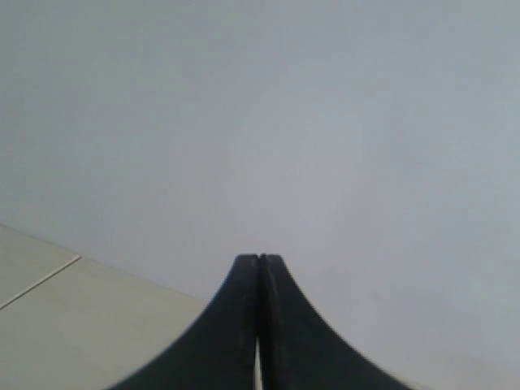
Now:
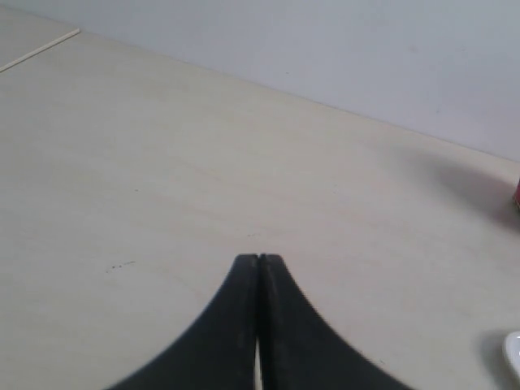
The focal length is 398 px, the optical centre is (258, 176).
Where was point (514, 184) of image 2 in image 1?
out of view
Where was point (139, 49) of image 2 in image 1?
[127, 277]
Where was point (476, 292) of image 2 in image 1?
out of view
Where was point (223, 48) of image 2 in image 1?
[204, 281]
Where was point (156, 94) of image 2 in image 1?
[133, 333]
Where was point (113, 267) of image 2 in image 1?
out of view
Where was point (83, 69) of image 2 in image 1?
[70, 305]
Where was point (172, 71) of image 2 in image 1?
[154, 302]
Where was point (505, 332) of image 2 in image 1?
out of view
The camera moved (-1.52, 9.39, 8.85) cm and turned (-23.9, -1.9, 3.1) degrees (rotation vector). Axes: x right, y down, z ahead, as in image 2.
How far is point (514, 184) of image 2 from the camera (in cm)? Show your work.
Same point in image 1: out of view, so can't triangulate
Estimated depth ≈ 60.4 cm
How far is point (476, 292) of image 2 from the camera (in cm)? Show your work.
Same point in image 1: out of view, so can't triangulate
Estimated depth ≈ 39.4 cm
